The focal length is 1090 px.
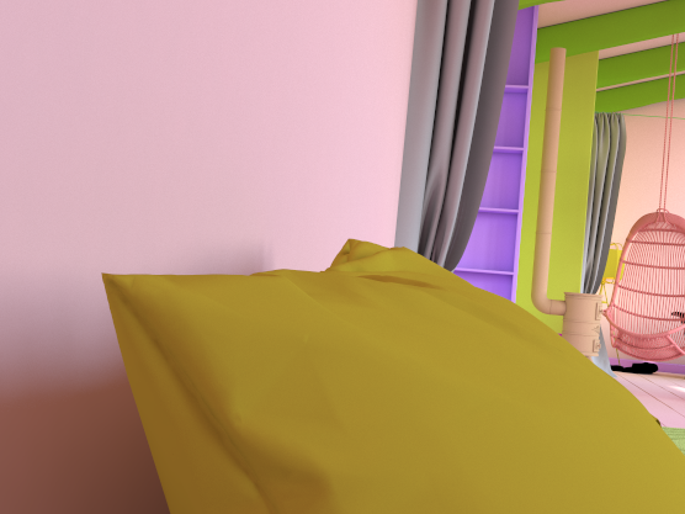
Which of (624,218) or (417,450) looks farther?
(624,218)

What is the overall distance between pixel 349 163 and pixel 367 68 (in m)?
0.32

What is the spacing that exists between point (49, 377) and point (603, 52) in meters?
10.9

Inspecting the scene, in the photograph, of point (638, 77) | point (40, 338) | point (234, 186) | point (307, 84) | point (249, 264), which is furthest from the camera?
point (638, 77)

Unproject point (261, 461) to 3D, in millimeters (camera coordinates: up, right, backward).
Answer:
(-117, -47, -627)

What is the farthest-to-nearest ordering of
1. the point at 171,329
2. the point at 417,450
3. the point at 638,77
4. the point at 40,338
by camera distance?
1. the point at 638,77
2. the point at 40,338
3. the point at 417,450
4. the point at 171,329

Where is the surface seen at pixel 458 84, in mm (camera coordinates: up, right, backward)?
(607, 406, -3887)

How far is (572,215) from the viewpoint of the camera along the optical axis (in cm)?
1047

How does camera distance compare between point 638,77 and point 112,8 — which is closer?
point 112,8

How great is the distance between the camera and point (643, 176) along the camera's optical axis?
1358 centimetres

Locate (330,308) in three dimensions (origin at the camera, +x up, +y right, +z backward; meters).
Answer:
(-0.03, -0.01, -0.70)

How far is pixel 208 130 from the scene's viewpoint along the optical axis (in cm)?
125

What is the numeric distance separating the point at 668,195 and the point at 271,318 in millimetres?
13512

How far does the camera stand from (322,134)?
2061 millimetres

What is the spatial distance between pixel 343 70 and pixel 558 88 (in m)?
7.13

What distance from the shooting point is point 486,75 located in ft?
13.0

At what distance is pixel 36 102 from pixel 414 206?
3062 mm

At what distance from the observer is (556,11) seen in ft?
30.0

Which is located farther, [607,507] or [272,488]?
[607,507]

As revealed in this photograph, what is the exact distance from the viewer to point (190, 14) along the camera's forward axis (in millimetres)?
1142

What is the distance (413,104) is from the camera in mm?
3851

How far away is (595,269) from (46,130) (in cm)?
1128

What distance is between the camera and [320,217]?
213 cm
